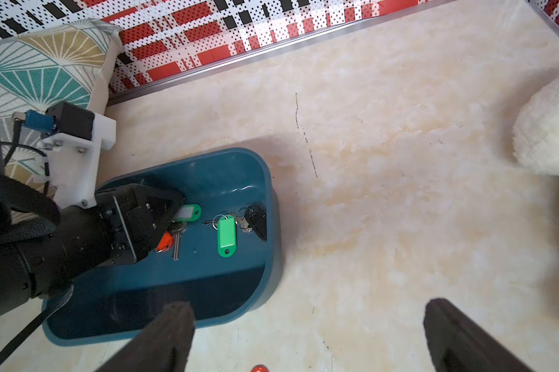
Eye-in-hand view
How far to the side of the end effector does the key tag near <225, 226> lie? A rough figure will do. 102 millimeters to the left
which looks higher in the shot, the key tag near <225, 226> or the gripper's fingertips the key tag near <225, 226>
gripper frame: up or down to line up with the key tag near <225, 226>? down
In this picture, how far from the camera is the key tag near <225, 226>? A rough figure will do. 311 millimeters
